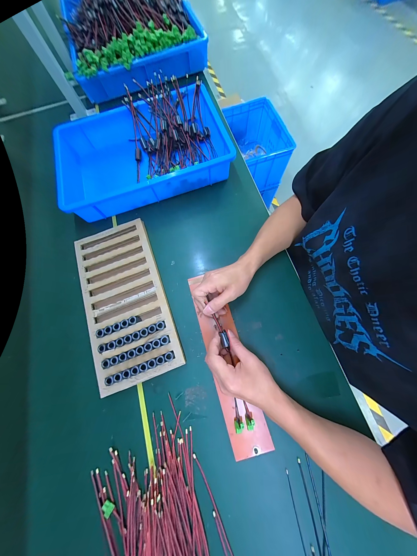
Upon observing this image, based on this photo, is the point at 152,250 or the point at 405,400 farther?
the point at 152,250

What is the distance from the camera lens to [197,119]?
51.2 centimetres

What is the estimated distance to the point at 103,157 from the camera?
1.724 feet

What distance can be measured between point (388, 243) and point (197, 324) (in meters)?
0.33

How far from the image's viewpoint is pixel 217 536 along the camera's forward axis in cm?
28.6

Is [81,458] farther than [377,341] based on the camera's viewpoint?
Yes

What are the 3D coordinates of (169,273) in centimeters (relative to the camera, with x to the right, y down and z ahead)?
(-9.3, -1.1, 42.3)

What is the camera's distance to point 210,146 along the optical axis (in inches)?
19.51

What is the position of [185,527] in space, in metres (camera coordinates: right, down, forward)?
(-0.037, 0.408, 0.289)

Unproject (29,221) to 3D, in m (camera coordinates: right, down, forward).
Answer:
(-0.598, -0.189, 0.592)

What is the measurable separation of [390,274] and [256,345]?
0.25m

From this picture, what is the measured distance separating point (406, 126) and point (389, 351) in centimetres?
24.4

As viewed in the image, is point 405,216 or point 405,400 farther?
point 405,400

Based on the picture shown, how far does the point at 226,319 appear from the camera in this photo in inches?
14.88

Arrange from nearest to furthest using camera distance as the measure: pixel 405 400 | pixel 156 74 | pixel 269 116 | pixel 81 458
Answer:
pixel 405 400, pixel 81 458, pixel 156 74, pixel 269 116

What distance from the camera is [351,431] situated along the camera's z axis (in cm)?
28.8

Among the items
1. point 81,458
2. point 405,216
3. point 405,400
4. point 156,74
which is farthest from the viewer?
point 156,74

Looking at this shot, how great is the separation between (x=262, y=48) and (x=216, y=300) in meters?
2.10

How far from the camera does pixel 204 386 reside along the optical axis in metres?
0.35

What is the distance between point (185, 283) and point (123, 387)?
23.9 centimetres

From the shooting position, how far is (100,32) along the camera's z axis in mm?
482

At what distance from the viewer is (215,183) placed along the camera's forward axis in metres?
0.47

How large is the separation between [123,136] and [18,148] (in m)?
0.40
